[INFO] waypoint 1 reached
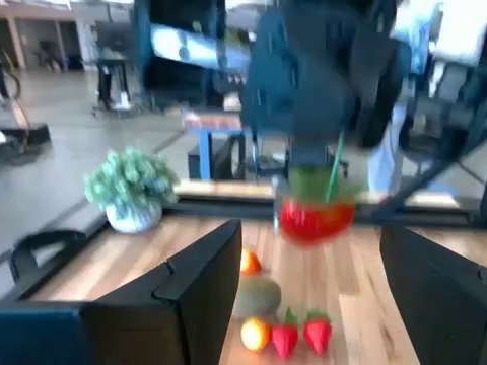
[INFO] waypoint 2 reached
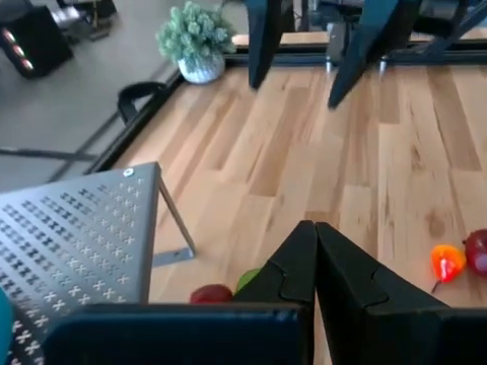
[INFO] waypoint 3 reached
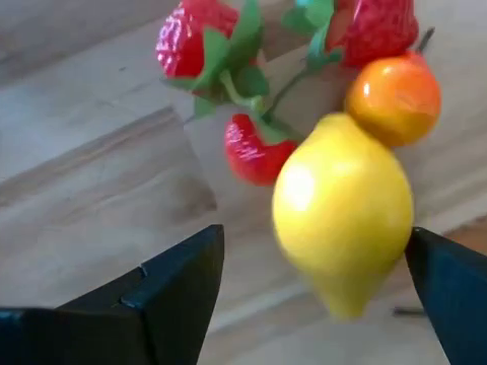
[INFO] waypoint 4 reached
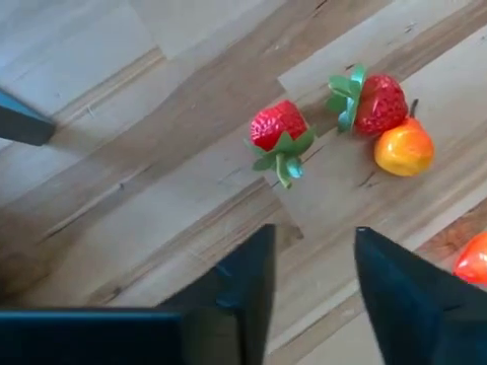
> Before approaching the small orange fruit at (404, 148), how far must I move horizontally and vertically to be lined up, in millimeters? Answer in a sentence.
53 mm to the right and 15 mm up should do it.
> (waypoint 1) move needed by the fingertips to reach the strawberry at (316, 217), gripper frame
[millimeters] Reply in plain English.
1 mm to the right, 9 mm up and 0 mm forward, gripper frame.
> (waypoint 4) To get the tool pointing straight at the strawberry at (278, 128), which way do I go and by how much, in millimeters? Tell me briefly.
13 mm to the left and 25 mm up.
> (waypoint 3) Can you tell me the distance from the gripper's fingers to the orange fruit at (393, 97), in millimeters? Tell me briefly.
Estimated at 52 mm.
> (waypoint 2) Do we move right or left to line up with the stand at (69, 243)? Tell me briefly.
Left, that's it.
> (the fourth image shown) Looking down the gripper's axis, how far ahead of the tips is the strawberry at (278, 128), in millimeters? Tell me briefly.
70 mm in the pointing direction.
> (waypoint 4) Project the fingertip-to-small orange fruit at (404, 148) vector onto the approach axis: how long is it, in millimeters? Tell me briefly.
About 71 mm along the axis.
